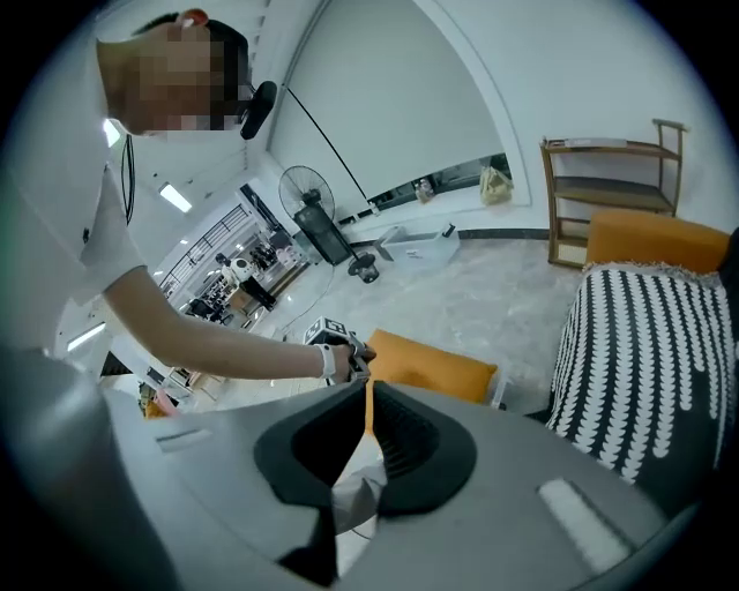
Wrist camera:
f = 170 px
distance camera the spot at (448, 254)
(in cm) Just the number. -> 135.7
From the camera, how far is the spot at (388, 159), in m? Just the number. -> 1.513
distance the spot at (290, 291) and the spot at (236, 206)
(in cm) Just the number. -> 423.2
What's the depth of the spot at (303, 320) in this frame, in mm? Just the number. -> 2140
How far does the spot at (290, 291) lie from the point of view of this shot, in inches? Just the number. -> 137.7
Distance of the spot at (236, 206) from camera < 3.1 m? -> No.
